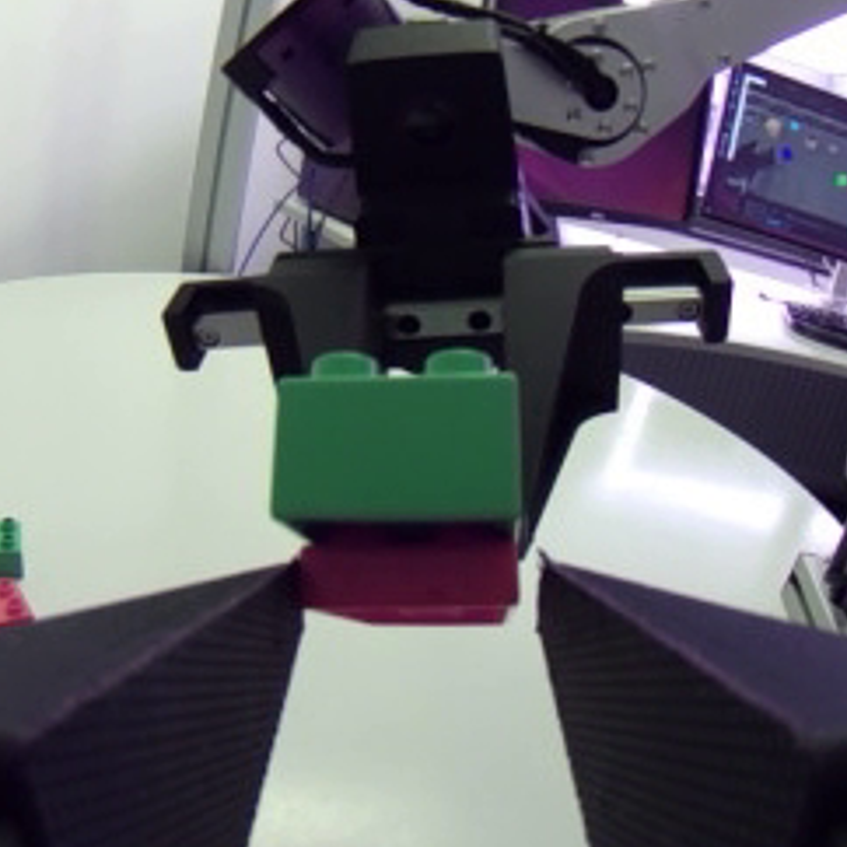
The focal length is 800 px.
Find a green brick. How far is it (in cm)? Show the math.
Pixel: (397, 442)
Edges: (276, 439), (514, 435)
Apparent size = √((514 − 276)² + (439 − 435)²) = 238 px
Real size ≈ 3.0 cm
Distance = focal length × real size / apparent size = 800 × 3.0 / 238 = 10.1 cm
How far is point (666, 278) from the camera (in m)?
0.219
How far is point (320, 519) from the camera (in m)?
0.100
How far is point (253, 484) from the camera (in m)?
0.549
